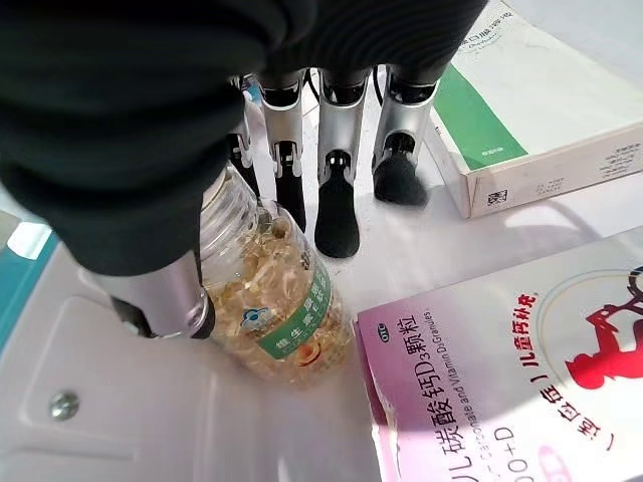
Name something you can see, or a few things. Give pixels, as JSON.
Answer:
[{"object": "clear capsule bottle", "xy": [265, 296]}, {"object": "pink-and-white box", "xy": [522, 372]}]

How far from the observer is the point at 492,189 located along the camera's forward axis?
153 millimetres
